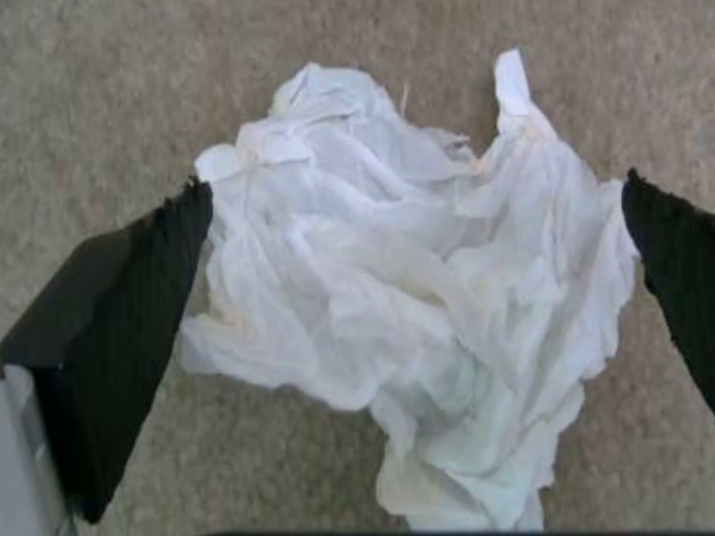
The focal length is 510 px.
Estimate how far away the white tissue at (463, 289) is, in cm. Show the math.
Physical size ≈ 10.3 cm
Endpoints: (208, 267), (623, 303)
Size in pixels = √((623 - 208)² + (303 - 267)²) = 417 px
Depth = focal length · physical size / size in pixels = 510 · 10.3 / 417 = 12.6 cm
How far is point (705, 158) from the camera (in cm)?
14.4
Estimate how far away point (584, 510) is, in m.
0.124
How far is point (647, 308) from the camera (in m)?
0.135
